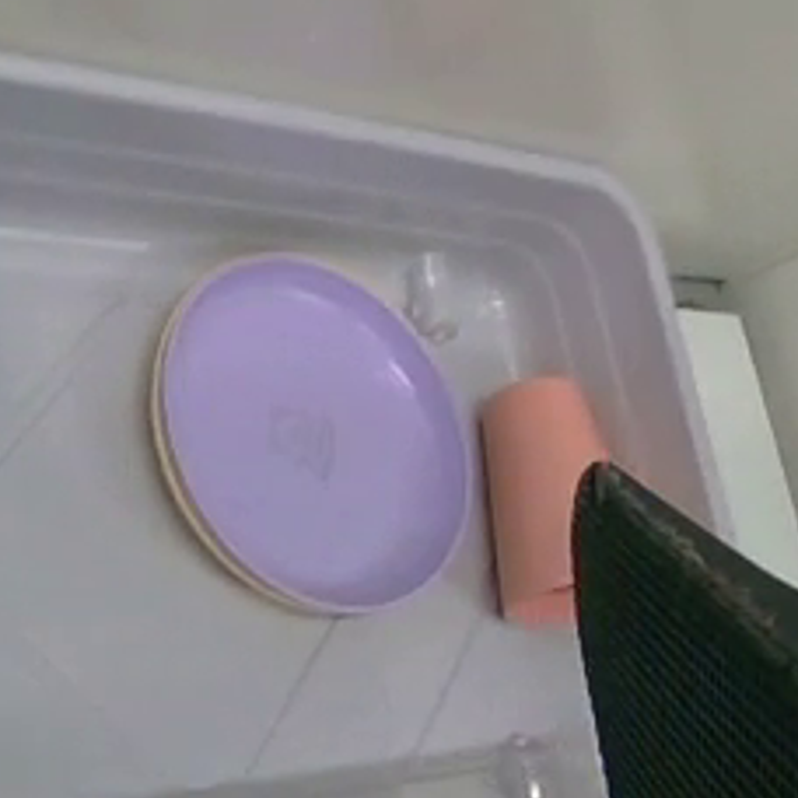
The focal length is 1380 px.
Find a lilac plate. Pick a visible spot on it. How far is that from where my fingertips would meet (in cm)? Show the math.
Where the fingertips would meet: pixel (217, 474), depth ≈ 14.9 cm
Lilac plate: pixel (316, 439), depth ≈ 75.2 cm
Ahead = object depth - fingertip depth = 75.2 - 14.9 = 60.3 cm
Right of the fingertips ≈ 3.0 cm
Down from the fingertips ≈ 4.8 cm
Distance = sqrt(ahead^2 + right^2 + down^2) = sqrt(60.3^2 + 3.0^2 + 4.8^2) = 60.6 cm
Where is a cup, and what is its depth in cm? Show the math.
Location: (540, 432)
Edge pixels: (538, 380), (562, 624)
Span in the image = sqrt((562 - 538)^2 + (624 - 380)^2) = 245 px
Physical span ≈ 14.1 cm
Distance from the camera = focal length * physical span / span in the image = 1380 * 14.1 / 245 = 79.4 cm
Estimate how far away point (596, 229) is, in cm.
83.8
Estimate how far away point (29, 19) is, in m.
0.596
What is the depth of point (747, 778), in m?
0.092
